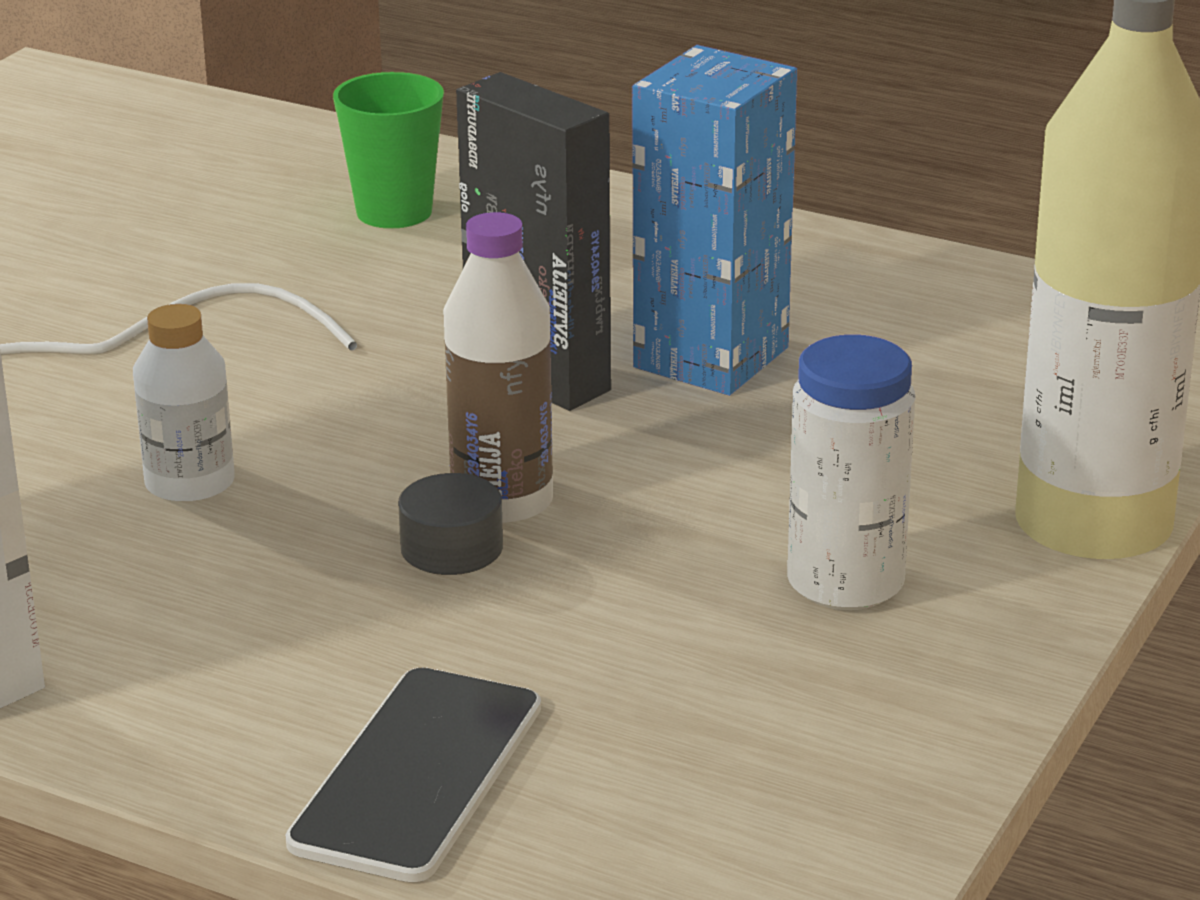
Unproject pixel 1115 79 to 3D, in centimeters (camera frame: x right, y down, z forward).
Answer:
(26.1, -18.7, 139.7)

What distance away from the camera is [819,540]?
1446 millimetres

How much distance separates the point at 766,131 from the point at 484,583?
0.33 m

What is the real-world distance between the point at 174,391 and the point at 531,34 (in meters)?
2.70

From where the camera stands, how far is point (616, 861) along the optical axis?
1288mm

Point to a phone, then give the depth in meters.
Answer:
(414, 775), 1.333 meters

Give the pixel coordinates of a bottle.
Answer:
(1114, 298)

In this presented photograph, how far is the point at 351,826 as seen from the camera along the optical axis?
1.30 m

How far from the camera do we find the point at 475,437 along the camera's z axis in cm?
152.4

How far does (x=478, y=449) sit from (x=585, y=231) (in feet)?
0.53

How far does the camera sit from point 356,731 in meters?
1.38

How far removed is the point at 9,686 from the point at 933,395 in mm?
592

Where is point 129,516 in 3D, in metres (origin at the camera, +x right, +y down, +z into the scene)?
(-0.265, 0.038, 1.557)

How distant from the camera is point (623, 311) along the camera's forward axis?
177.0 cm

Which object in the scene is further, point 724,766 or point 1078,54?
point 1078,54

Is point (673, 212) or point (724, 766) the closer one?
point (724, 766)

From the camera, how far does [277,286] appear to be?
1.80 m

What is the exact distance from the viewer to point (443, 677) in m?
1.40

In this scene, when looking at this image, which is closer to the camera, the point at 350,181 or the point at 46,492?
the point at 46,492
